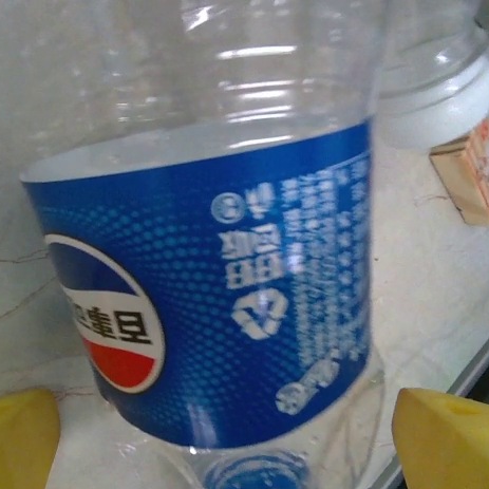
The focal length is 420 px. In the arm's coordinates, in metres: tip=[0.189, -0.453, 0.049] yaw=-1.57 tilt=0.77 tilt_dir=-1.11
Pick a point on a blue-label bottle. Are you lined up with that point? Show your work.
Blue-label bottle: at (219, 286)
Where the gripper would land, going straight down: (161, 374)
Gap right in the image ≈ -0.026 m (as if seen from straight overhead; perspective puts the point's pixel right of the landing spot)
Gap up in the image ≈ 0.037 m
Image right, in the arm's axes = (cos(yaw), sin(yaw)) = (cos(-1.57), sin(-1.57)) = (0.001, -1.000)
Image up, in the arm's axes = (-sin(yaw), cos(yaw)) = (1.000, 0.001)
Move = gap right * image right + gap up * image up = -0.026 * (0.001, -1.000) + 0.037 * (1.000, 0.001) = (0.037, 0.026) m
Target = tip + move = (0.189, -0.453) + (0.037, 0.026) = (0.226, -0.427) m
Length of the move = sqrt(0.037^2 + 0.026^2) = 0.045 m
Lined up (within 0.02 m)? 0.045 >= 0.02, so no
